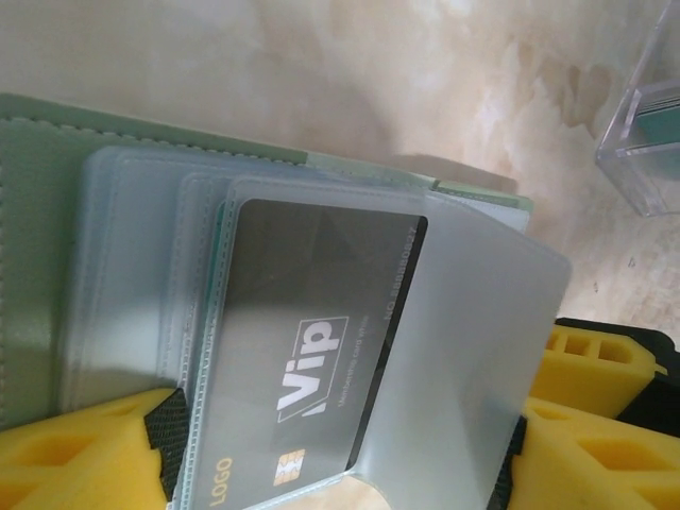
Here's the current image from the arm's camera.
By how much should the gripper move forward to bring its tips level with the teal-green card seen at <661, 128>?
I'd say 12.6 cm.
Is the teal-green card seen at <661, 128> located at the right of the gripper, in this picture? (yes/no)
yes
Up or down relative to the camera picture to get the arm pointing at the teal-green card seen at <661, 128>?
Move up in the image.
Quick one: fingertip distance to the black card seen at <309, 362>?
My estimate: 2.0 cm.
